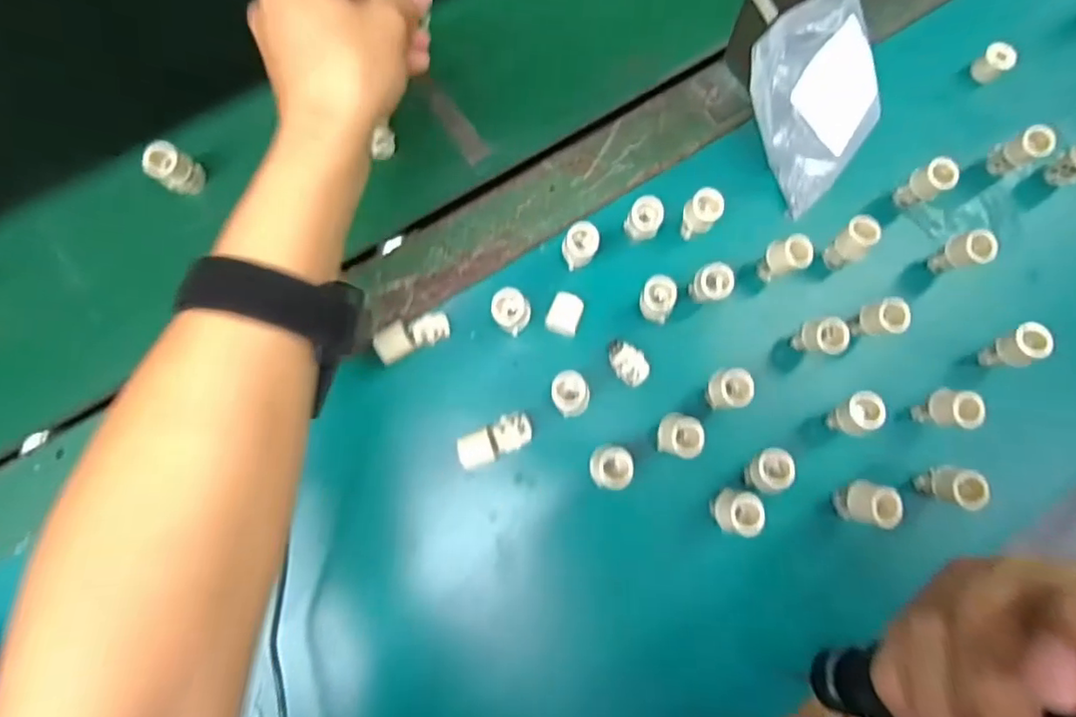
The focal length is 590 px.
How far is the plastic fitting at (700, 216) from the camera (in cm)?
37.6
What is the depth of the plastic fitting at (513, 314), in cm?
36.1
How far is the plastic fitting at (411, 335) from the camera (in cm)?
36.6
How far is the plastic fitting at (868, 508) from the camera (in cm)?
33.7
